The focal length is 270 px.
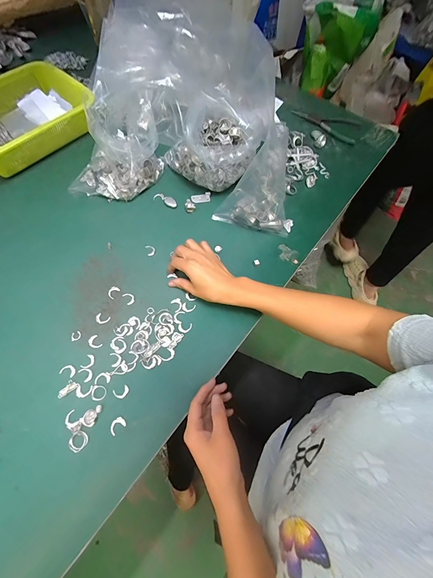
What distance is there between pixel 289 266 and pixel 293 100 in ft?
1.643

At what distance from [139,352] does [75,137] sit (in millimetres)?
484

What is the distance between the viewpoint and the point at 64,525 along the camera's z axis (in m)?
0.327

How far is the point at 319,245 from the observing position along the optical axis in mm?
1209

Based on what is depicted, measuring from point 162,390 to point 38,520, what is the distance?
19.9cm

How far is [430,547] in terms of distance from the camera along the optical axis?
0.530 ft

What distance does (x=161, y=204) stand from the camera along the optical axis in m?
0.540

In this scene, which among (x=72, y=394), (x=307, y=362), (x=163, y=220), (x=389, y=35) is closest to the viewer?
(x=72, y=394)

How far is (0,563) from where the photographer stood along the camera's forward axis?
12.10 inches

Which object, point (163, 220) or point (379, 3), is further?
point (379, 3)

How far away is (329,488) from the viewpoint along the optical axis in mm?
217

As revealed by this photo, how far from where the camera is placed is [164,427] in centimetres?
38.3

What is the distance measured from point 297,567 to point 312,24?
183.2 cm

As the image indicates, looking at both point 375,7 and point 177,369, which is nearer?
point 177,369

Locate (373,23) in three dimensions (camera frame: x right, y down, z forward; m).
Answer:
(0.684, -1.152, 1.191)

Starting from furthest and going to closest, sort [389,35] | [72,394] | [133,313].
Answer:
[389,35]
[133,313]
[72,394]

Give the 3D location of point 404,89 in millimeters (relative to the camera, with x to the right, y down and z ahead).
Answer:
(942, -996, 1374)

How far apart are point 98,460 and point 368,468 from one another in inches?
12.50

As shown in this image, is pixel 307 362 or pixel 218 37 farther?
pixel 307 362

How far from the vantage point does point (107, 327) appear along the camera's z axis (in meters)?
0.433

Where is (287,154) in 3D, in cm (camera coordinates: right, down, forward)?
(15.9, -29.9, 61.1)

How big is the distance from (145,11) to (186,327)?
60.4cm

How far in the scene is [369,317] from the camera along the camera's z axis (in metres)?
0.372
